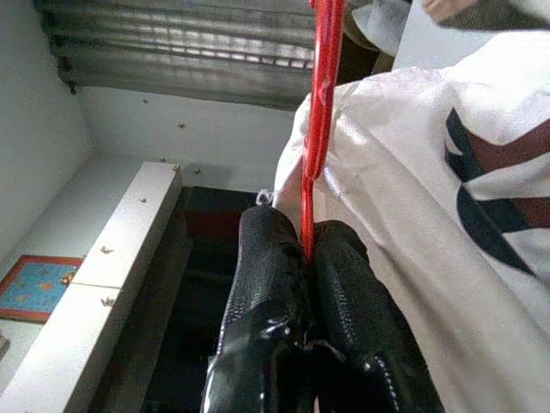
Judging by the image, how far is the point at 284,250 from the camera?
0.236 ft

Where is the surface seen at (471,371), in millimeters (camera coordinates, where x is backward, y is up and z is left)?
(-98, -48, -55)

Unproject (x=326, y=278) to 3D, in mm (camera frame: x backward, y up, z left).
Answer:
(-69, -15, -10)

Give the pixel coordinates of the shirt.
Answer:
[412,189]

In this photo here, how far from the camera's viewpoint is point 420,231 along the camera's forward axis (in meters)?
0.125

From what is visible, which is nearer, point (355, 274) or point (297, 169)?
point (355, 274)

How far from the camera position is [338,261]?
71 millimetres

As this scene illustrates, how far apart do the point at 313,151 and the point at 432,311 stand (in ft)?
0.212

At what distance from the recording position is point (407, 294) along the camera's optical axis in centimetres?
11.0

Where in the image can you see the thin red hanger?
(319, 113)

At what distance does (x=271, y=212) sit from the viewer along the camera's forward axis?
0.089m

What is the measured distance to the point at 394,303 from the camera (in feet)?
0.214

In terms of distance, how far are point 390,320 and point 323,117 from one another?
1.70 inches

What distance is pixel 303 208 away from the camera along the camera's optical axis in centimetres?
8.8

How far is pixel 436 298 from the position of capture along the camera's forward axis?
0.355 feet

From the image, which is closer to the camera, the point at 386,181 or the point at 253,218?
the point at 253,218

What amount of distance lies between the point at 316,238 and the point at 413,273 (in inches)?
1.98
